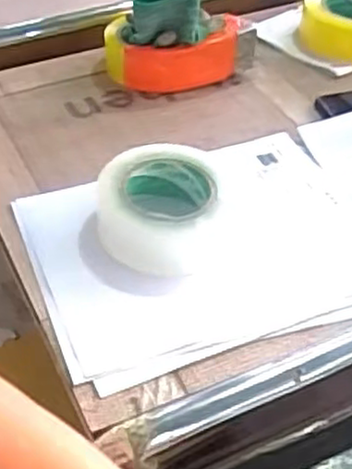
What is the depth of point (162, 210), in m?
0.595
